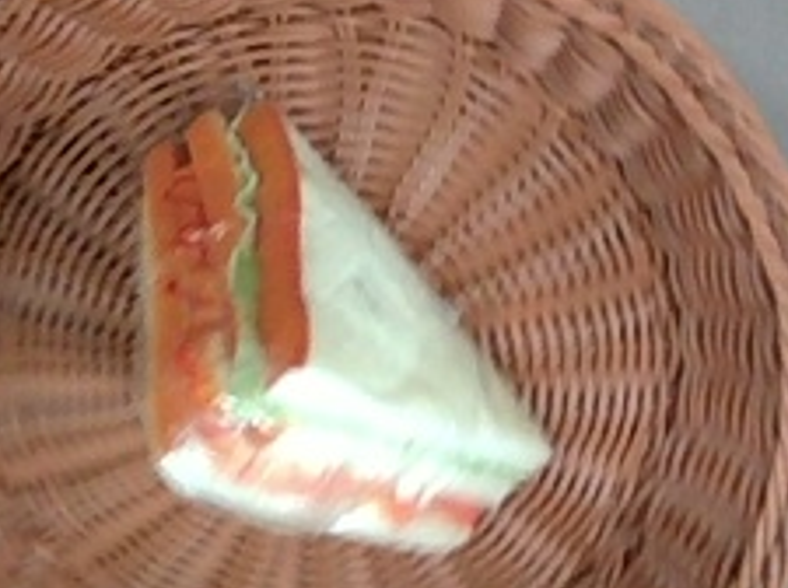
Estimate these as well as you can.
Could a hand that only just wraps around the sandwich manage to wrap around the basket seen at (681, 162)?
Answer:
No
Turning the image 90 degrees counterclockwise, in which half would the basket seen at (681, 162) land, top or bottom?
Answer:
Top
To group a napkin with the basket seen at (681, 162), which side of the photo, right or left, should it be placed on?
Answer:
Right
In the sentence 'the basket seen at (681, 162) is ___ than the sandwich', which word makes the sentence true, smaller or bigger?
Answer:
Bigger
